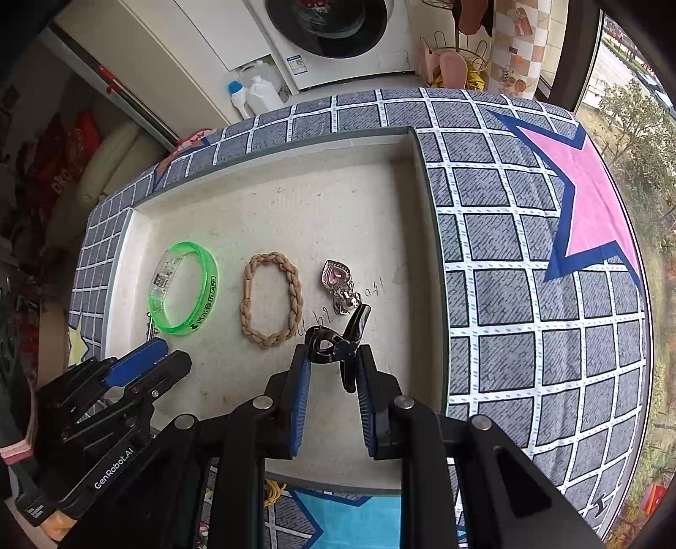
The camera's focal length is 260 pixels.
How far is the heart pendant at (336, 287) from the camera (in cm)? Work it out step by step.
Physical size ≈ 1.6 cm
Endpoints: (328, 292), (352, 280)
Apparent size = √((352 − 328)² + (292 − 280)²) = 27 px
Distance = focal length × physical size ÷ apparent size = 260 × 1.6 ÷ 27 = 15.4 cm
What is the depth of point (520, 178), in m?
0.142
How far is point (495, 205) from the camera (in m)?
0.144
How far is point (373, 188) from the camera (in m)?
0.169
